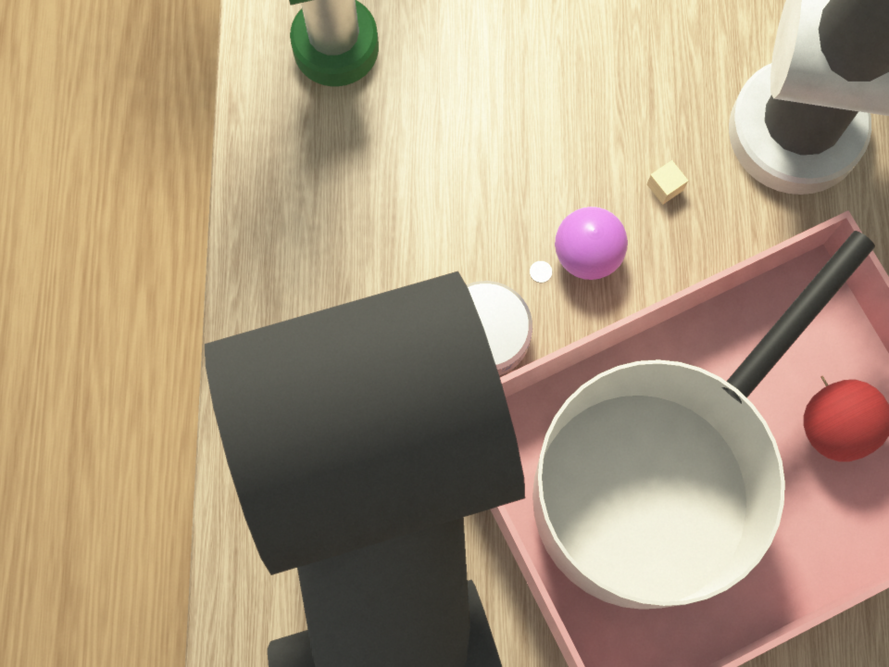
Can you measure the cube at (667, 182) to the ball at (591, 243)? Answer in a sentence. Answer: The cube at (667, 182) and the ball at (591, 243) sit about 11cm from each other.
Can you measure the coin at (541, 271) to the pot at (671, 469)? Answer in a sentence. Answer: The coin at (541, 271) and the pot at (671, 469) sit about 22cm from each other.
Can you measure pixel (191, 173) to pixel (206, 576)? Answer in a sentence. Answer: Pixel (191, 173) and pixel (206, 576) sit about 103cm from each other.
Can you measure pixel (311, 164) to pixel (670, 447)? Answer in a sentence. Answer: Pixel (311, 164) and pixel (670, 447) sit about 43cm from each other.
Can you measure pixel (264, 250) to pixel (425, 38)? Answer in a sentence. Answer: Pixel (264, 250) and pixel (425, 38) sit about 27cm from each other.
